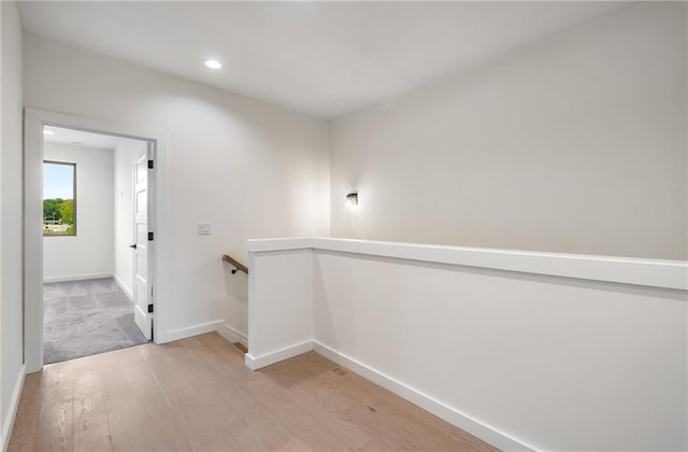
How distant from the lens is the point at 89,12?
2127 mm

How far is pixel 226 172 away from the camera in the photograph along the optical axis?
11.0 ft

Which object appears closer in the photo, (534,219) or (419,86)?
(534,219)

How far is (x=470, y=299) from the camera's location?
1.77m

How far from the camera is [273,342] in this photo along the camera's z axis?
259 cm

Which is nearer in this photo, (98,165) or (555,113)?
(555,113)

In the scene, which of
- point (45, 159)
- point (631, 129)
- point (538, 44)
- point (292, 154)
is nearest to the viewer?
point (631, 129)

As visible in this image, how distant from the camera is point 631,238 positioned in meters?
2.06

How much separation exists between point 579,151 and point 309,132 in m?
3.03

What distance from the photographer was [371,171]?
3848 mm

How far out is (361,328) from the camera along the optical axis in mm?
2395

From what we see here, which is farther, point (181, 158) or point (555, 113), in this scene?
point (181, 158)

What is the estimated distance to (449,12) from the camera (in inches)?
83.6

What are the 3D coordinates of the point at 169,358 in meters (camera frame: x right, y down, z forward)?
(-1.51, 1.15, 2.65)

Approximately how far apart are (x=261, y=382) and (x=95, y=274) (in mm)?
5806

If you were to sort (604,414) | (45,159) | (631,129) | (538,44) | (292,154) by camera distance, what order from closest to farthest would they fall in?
(604,414)
(631,129)
(538,44)
(292,154)
(45,159)

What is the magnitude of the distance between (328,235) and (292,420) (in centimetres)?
281

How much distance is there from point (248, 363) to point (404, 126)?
284 cm

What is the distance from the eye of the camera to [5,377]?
168 cm

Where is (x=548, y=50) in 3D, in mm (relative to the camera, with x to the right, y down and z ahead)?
(1606, -1379, 2404)

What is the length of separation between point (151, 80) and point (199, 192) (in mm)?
1111

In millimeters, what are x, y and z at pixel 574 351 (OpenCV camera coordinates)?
(1066, 579, 1417)

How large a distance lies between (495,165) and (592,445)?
205cm
